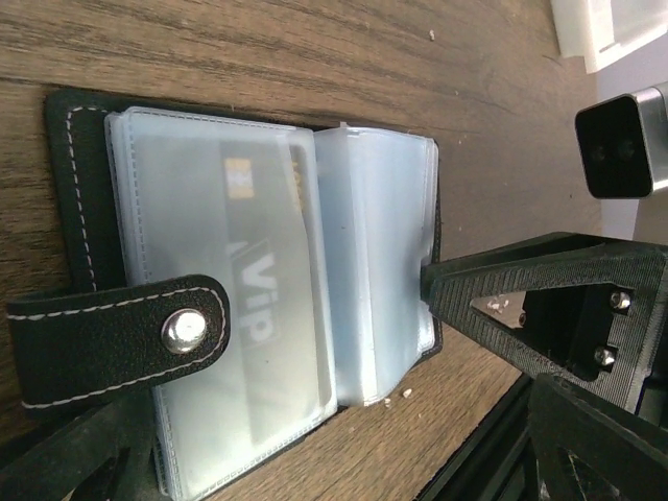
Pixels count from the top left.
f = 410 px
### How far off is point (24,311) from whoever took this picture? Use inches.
2.6 inches

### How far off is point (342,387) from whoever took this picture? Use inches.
5.8 inches

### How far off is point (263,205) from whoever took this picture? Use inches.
4.7 inches

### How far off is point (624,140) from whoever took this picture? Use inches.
6.4 inches

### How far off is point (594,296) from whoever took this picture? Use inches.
5.9 inches

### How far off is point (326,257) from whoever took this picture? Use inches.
5.6 inches

